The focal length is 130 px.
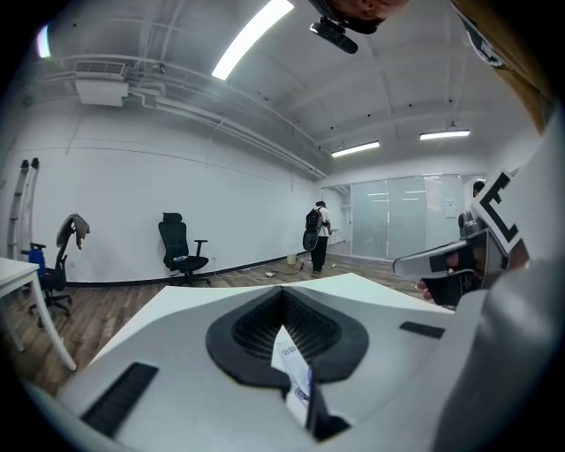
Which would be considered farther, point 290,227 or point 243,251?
point 290,227

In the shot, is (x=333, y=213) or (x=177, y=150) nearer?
(x=177, y=150)

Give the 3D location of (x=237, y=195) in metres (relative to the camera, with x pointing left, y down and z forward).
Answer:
(0.880, -0.566, 2.597)

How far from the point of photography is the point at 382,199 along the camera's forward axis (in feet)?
10.54

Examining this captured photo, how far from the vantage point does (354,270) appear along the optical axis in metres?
2.68

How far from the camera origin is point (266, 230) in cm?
317.0

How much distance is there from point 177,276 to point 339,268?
3.21 m

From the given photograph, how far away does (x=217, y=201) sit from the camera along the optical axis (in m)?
2.31

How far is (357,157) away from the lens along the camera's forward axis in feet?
11.92

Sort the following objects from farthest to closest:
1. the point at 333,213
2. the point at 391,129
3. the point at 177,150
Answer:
the point at 333,213, the point at 391,129, the point at 177,150

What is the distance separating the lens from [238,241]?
265.5 centimetres

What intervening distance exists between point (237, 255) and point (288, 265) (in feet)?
4.13

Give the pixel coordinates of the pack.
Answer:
(296, 377)

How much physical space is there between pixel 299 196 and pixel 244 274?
2.81 m

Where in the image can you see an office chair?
[181, 247]

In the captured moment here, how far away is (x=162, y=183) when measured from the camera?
162.0cm

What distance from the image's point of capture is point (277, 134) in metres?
3.00

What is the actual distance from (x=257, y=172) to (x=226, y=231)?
1510 mm

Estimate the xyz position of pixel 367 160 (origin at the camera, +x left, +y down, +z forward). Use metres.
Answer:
(-2.657, -1.934, 3.430)
